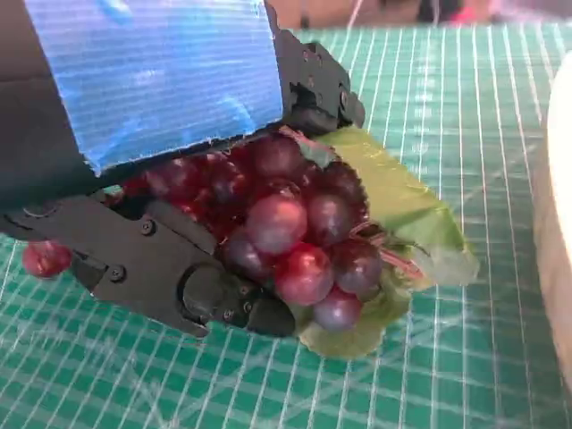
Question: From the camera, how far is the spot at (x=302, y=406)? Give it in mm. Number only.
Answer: 120

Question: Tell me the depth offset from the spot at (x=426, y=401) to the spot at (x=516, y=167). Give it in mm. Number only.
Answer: 53

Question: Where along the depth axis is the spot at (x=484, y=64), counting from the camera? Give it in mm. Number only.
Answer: 222

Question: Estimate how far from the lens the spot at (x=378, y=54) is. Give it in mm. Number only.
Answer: 249

